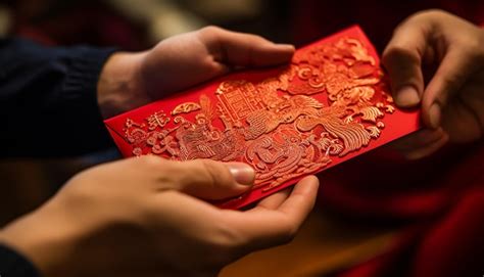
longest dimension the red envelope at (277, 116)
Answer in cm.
17.8 centimeters
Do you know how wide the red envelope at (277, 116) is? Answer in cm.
7.0 centimeters
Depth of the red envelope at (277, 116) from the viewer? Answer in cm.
41.6 centimeters
